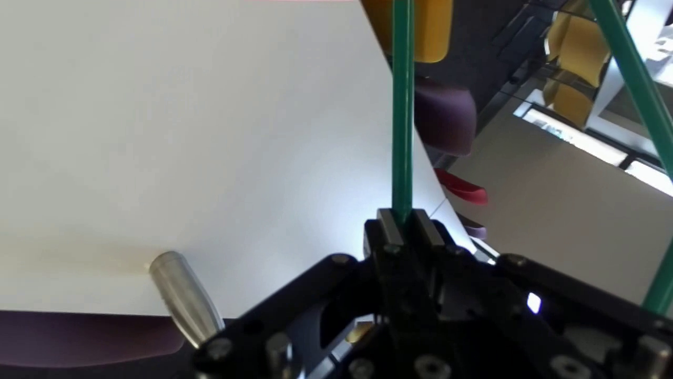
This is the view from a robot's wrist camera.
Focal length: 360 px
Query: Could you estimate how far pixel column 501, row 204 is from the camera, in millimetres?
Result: 3257 mm
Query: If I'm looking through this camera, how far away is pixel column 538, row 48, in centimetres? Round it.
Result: 324 cm
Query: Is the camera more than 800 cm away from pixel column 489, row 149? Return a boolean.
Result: false
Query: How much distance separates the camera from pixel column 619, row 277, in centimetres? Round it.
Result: 271 cm
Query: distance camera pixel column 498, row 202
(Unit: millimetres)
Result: 3277 mm
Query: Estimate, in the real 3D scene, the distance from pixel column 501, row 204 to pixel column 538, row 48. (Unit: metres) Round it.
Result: 1.44 m
